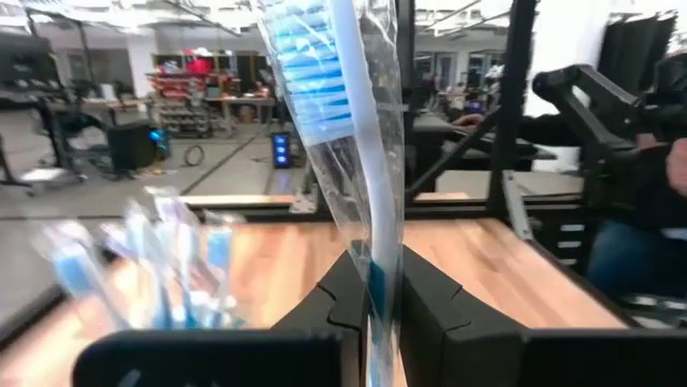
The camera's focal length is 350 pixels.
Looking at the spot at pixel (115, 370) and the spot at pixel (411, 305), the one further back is the spot at pixel (411, 305).
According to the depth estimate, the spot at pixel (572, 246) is 79.5 cm from the camera.
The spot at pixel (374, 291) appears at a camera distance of 9.0 cm.
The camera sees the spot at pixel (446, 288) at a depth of 7.4 cm.
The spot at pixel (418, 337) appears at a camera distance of 7.3 cm.
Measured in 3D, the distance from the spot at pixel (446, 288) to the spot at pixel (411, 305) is 0.8 cm.
